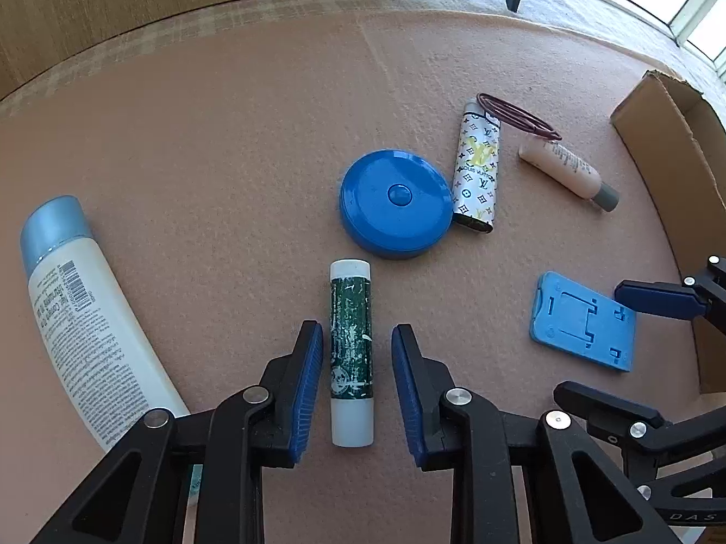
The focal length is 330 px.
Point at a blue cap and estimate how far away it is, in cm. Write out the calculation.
Pixel: (395, 200)
Endpoints: (339, 204), (451, 204)
Span in the image = 451 − 339 = 112 px
True span ≈ 4.9 cm
Distance from the camera = focal length × true span ÷ span in the image = 330 × 4.9 ÷ 112 = 14.4 cm
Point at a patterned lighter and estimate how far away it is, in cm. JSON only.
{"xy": [474, 183], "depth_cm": 15.1}
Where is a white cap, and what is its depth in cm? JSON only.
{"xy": [350, 416], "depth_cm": 10.7}
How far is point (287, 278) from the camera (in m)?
0.14
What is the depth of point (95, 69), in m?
0.17
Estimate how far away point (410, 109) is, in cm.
17.7
